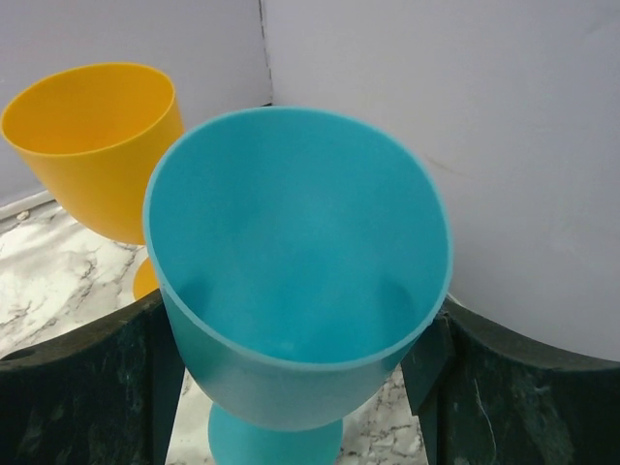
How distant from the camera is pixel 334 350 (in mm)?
161

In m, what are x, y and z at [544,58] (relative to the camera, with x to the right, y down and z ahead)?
(0.122, -0.092, 0.198)

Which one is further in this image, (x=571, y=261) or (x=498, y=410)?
(x=571, y=261)

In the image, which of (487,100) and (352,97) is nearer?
(487,100)

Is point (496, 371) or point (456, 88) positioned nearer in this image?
point (496, 371)

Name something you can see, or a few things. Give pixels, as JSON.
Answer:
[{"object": "upright teal wine glass", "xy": [300, 252]}]

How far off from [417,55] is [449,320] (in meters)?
0.23

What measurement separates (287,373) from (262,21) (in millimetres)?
430

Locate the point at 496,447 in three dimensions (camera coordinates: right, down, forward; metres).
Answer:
(0.035, 0.040, 0.071)

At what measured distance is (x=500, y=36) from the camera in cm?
21.1

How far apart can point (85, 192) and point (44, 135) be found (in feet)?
0.16

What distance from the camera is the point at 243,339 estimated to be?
0.16m

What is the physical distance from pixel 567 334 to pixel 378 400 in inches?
5.57

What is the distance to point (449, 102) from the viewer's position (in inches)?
10.25

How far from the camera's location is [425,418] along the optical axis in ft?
0.36

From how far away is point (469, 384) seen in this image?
3.13 inches

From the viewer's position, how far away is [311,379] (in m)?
0.08

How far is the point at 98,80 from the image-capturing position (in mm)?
214
